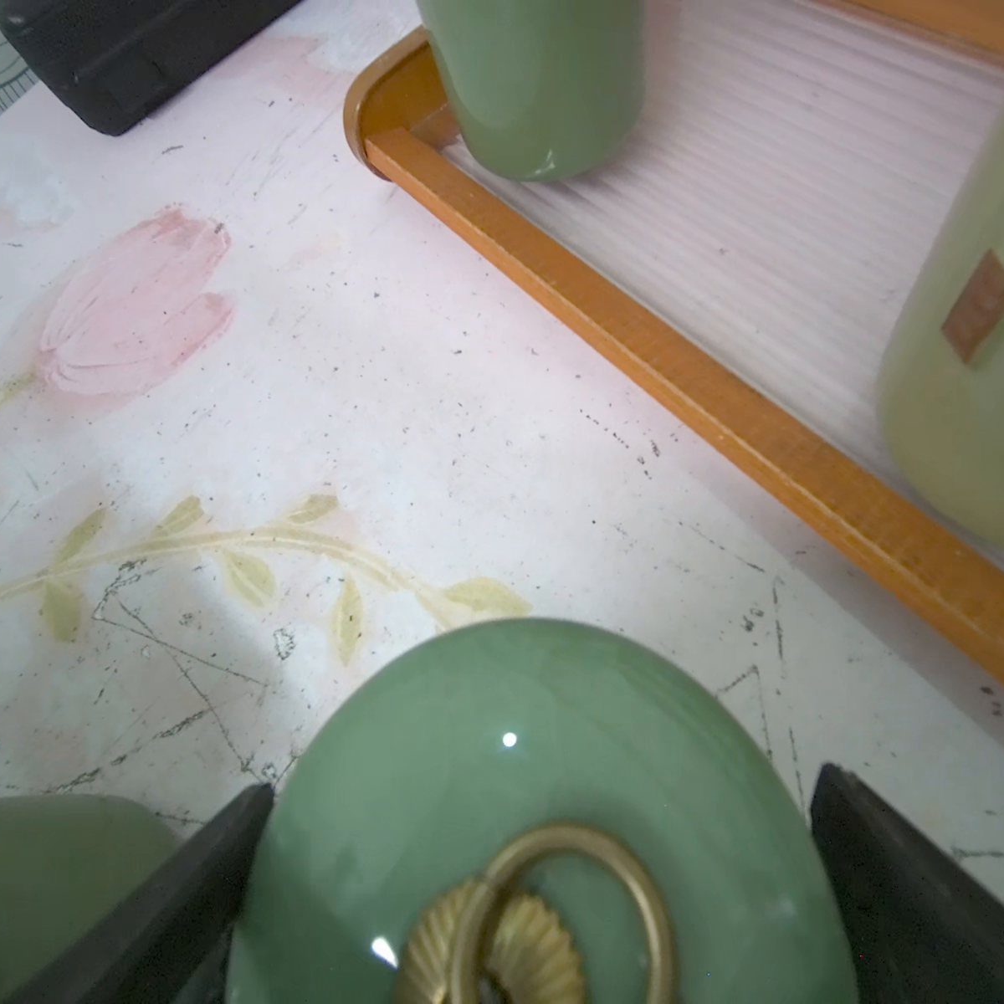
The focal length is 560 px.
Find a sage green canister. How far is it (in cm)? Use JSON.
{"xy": [542, 64], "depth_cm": 17.6}
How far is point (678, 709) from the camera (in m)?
0.074
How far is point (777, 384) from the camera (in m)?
0.178
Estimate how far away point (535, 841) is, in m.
0.063
